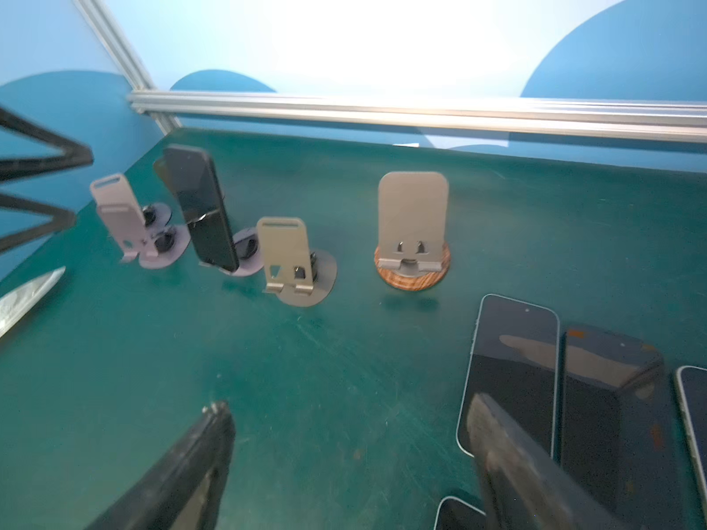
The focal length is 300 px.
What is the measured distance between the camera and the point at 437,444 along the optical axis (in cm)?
27.3

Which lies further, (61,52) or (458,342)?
(61,52)

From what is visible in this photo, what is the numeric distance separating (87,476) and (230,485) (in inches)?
6.13

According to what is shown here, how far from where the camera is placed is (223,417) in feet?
0.303

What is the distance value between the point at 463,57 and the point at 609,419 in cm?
41.6

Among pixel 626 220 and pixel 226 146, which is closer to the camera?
pixel 626 220

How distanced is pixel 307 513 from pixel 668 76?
56.8 cm

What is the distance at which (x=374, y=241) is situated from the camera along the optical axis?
409 millimetres

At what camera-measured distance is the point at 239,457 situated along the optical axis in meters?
0.292

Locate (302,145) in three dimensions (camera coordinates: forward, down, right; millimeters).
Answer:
(576, -225, -103)

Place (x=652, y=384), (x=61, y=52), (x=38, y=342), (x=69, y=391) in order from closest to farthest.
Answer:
(x=652, y=384) → (x=69, y=391) → (x=38, y=342) → (x=61, y=52)

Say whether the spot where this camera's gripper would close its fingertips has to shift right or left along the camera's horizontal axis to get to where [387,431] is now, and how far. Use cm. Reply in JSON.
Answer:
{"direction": "right", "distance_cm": 3.4}

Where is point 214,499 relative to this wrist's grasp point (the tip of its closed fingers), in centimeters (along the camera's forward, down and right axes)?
(-1.0, 1.8, -3.5)

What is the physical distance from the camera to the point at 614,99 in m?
0.346

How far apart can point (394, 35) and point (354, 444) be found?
482mm

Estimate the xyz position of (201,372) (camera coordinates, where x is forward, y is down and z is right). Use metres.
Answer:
(0.346, 0.114, -0.175)

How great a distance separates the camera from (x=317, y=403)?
1.007 feet

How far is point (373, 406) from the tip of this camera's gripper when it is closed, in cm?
21.7

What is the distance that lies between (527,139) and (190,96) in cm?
63.2

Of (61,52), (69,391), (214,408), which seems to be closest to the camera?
(214,408)

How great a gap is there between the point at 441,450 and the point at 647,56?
1.496ft

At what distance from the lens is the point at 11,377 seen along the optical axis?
0.384 metres

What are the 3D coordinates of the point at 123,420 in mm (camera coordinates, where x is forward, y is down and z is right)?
(330, 158, -252)

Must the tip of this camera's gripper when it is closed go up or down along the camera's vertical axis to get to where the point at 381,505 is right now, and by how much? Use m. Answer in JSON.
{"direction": "down", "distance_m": 0.138}

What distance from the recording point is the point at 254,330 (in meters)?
0.364

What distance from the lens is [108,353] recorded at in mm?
381
